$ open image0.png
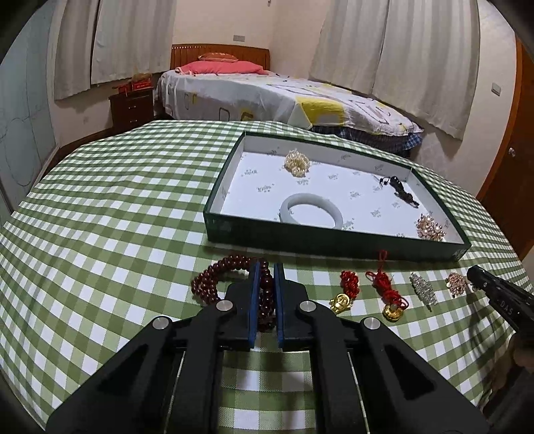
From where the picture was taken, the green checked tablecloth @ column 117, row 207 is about 7.8 inches away.
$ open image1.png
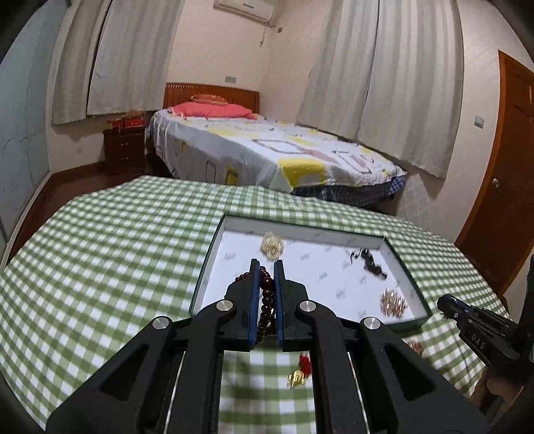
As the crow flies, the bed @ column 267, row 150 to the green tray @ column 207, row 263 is 21.8 inches.
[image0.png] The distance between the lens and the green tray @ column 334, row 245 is 6.8 inches.
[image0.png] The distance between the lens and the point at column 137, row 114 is 60.9 inches.
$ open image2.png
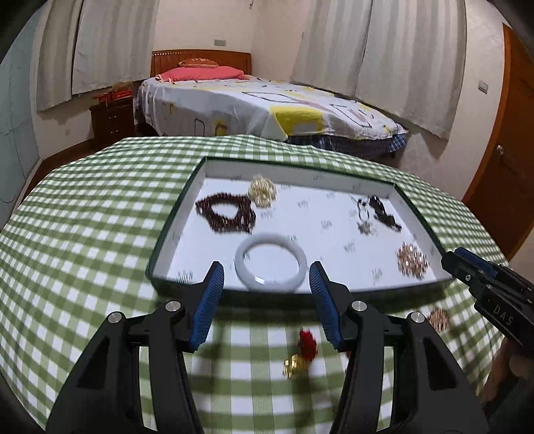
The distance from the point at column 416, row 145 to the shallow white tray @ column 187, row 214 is 70.7 inches.
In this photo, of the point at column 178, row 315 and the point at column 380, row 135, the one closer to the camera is the point at column 178, row 315.
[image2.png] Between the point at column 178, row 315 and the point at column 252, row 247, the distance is 5.7 inches.
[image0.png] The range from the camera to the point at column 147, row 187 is 9.2 inches.
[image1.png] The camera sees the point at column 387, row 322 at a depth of 9.3 inches.
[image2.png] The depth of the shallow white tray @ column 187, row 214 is 9.0 inches.
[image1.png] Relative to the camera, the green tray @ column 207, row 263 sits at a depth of 10.1 inches.
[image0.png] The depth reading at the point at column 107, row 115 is 61.1 inches.
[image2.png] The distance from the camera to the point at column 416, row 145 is 51.1 inches.
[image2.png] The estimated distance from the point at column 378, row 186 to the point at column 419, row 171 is 60.4 inches.
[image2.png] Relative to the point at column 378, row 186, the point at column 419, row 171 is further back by 40.7 inches.
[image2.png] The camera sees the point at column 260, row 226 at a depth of 9.4 inches.
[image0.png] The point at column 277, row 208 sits 9.0 inches from the camera.
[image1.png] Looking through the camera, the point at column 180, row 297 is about 9.1 inches away.
